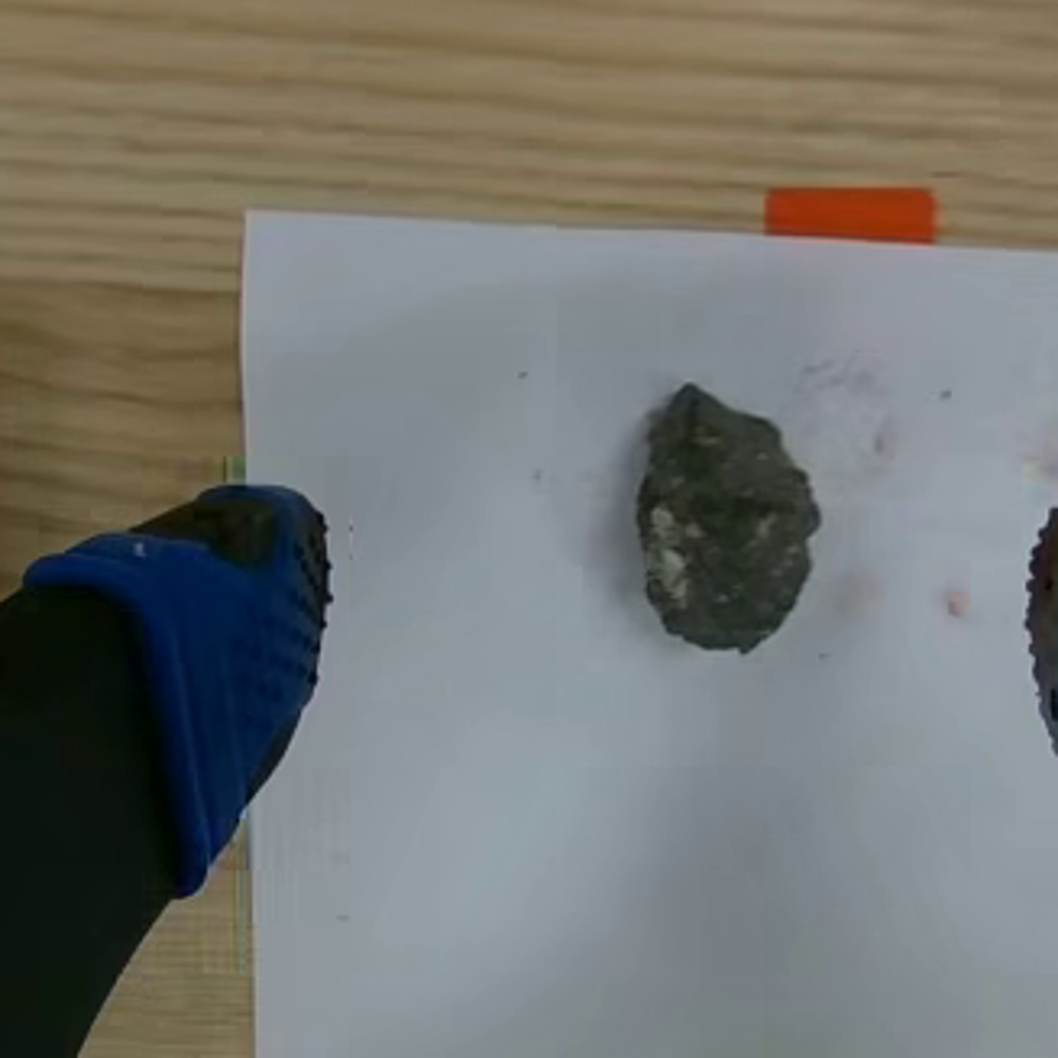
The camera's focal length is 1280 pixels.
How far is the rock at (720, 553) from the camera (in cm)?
15.2
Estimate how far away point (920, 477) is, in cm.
16.2
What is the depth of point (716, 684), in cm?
16.9
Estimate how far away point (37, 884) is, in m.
0.09
